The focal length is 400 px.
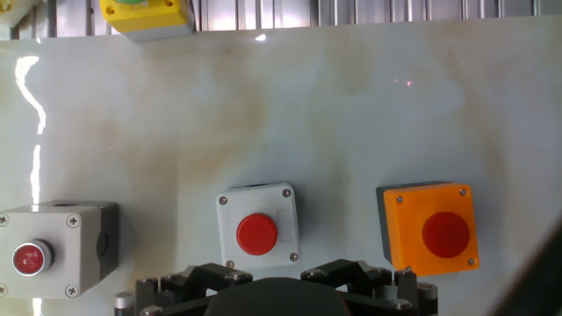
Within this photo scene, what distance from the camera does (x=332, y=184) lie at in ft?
1.402

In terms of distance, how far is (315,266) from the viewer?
0.426 m

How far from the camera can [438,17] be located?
0.432 metres

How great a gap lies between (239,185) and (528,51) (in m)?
0.345

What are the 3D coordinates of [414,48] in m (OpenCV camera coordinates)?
(0.142, -0.114, 0.429)

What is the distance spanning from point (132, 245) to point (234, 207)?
14.3cm

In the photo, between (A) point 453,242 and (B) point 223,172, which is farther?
(B) point 223,172

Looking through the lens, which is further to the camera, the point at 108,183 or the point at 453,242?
the point at 108,183

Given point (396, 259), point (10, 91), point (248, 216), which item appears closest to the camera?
point (248, 216)

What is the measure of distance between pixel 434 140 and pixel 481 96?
7.0 centimetres

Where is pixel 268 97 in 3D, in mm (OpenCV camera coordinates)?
(-17, -61, 427)

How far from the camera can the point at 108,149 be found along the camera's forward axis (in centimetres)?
42.3

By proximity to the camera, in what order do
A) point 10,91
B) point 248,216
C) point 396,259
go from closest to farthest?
point 248,216 → point 396,259 → point 10,91

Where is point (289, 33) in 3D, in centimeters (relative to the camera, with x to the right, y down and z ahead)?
(0.6, -13.0, 42.7)

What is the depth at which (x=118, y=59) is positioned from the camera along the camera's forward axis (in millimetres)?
423

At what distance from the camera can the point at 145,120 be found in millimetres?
424

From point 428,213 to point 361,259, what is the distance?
0.100m

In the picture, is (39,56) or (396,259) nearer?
(396,259)

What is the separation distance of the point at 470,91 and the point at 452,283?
0.207 m

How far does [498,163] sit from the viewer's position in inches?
16.93

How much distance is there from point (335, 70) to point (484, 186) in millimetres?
203

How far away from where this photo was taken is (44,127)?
1.383 ft

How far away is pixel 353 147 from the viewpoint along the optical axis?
42.8cm
